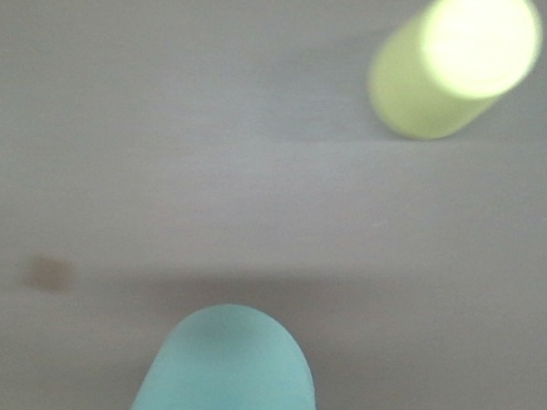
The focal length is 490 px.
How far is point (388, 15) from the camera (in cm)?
31.5
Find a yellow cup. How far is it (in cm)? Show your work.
Location: (469, 48)
Endpoints: (419, 15), (492, 103)
Size in the image = √((492 - 419)² + (103 - 15)²) = 114 px
Physical size ≈ 6.0 cm
Distance from the camera = focal length × physical size / size in the image = 490 × 6.0 / 114 = 25.8 cm
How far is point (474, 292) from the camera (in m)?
0.334
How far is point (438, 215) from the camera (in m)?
0.329
